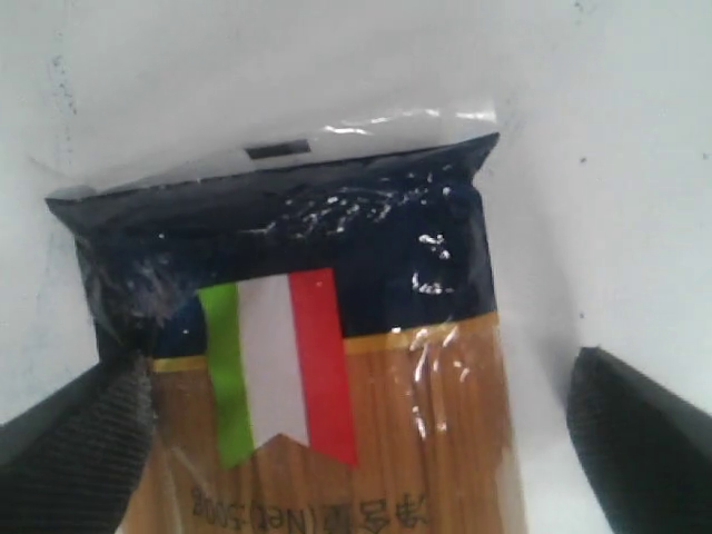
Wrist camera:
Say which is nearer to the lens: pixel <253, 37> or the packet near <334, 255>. The packet near <334, 255>, by the look of it.
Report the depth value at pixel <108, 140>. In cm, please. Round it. 14 cm, roughly.
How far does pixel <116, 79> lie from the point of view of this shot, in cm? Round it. I'd estimate 14 cm.
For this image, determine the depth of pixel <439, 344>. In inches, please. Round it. Estimated at 4 in.
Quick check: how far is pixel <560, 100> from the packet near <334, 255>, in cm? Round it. About 6 cm apart.
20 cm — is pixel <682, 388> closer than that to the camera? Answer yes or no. Yes.
